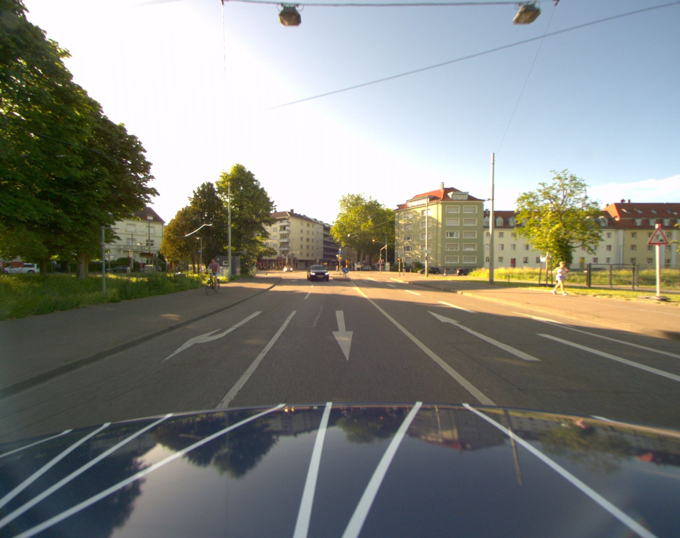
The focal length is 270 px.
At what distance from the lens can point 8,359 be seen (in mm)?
4471

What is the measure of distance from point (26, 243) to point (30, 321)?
24.8 ft

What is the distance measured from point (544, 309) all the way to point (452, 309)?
362cm

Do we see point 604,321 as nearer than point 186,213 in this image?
Yes

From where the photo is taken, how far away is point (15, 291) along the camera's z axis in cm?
1243

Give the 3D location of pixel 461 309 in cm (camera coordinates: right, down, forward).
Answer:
(537, 178, 1200)

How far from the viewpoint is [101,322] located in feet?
23.8

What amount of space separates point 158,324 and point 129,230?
74018 mm

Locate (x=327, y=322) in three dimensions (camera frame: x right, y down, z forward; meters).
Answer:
(-0.43, 1.76, 8.71)

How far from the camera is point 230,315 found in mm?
9397

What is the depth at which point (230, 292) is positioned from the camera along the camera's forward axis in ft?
51.0

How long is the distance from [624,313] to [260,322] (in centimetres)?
1293

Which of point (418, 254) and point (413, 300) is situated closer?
point (413, 300)

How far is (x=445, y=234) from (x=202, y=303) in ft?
197

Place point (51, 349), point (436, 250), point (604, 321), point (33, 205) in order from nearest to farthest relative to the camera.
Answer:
point (51, 349), point (604, 321), point (33, 205), point (436, 250)

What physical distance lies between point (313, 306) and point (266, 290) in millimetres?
7438

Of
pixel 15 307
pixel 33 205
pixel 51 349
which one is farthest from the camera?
pixel 33 205

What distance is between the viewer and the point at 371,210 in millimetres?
77921

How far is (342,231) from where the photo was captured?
71.3 m

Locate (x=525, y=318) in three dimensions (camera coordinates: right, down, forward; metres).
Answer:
(6.95, 1.86, 10.27)

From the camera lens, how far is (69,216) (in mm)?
16469

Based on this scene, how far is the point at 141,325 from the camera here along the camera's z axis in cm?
715

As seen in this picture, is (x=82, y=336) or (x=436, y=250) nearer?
(x=82, y=336)
